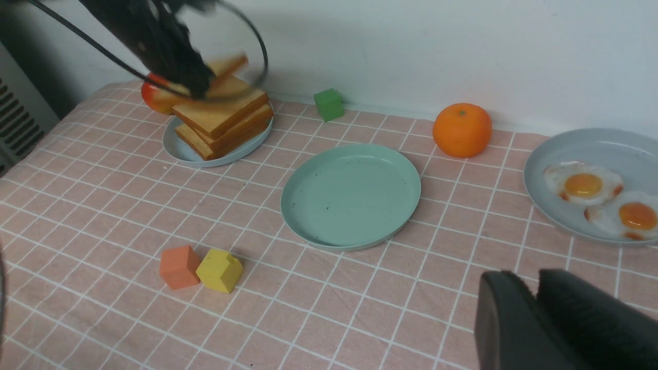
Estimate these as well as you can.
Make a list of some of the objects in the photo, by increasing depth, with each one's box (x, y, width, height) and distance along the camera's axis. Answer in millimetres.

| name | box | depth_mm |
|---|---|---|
| fried egg | [584, 191, 74, 49] | 518 |
| yellow block | [196, 249, 47, 44] | 537 |
| orange block | [159, 246, 42, 44] | 552 |
| fried egg | [543, 161, 81, 45] | 560 |
| gray plate | [524, 128, 134, 119] | 583 |
| orange fruit | [432, 103, 60, 55] | 609 |
| green plate | [281, 144, 140, 107] | 624 |
| green block | [314, 89, 30, 33] | 739 |
| gray plate | [162, 117, 111, 51] | 775 |

